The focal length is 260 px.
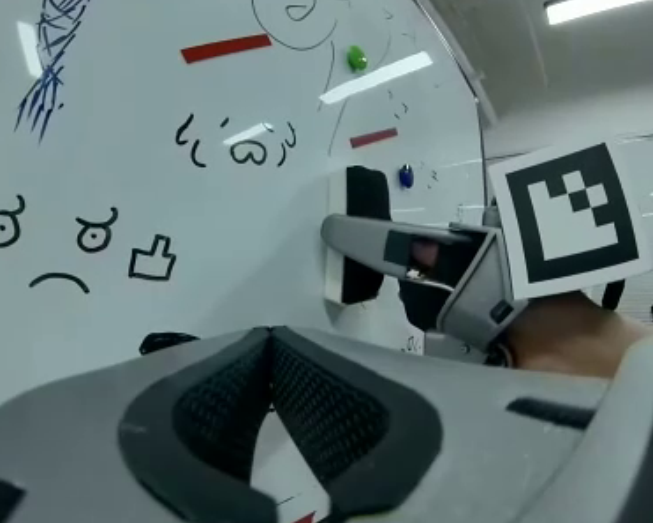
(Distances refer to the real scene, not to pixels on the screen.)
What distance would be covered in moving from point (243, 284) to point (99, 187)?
10.6 cm

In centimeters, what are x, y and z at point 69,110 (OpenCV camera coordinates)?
(-12.5, -7.0, 7.7)

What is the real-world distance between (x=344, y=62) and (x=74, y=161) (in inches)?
10.24

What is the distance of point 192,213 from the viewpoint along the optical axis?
139 mm

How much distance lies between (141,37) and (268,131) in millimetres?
106

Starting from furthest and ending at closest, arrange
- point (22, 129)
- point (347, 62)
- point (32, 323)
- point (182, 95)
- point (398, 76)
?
point (398, 76), point (347, 62), point (182, 95), point (32, 323), point (22, 129)

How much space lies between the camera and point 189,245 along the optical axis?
14.0 cm

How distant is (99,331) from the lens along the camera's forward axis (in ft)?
0.357

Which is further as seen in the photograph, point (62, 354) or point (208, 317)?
point (208, 317)

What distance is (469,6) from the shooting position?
1521 millimetres

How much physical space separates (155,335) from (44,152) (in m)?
0.115

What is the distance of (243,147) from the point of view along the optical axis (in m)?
0.158

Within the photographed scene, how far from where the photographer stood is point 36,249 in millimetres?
80

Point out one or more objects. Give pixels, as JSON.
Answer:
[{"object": "eraser", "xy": [366, 212]}]

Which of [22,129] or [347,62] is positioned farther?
[347,62]

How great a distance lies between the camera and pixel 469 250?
0.462ft

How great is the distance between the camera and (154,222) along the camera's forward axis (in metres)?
0.123

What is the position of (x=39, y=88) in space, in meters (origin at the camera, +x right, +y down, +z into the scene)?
(-0.136, -0.077, 0.062)
